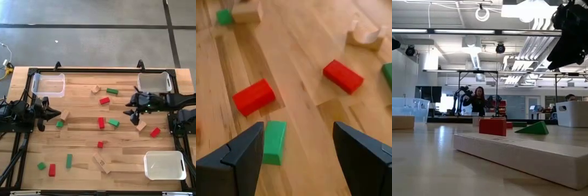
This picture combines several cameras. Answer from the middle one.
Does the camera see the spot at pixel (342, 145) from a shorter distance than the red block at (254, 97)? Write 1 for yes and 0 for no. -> 1
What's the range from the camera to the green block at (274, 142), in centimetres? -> Roughly 24.6 centimetres.
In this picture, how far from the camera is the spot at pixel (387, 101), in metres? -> The spot at pixel (387, 101) sits about 0.279 metres away.
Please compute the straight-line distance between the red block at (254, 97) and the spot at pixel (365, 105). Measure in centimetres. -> Somewhere around 17.2 centimetres.
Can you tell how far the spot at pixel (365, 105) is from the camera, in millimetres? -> Close to 280 millimetres.
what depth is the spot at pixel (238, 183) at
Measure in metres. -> Looks like 0.062 metres.
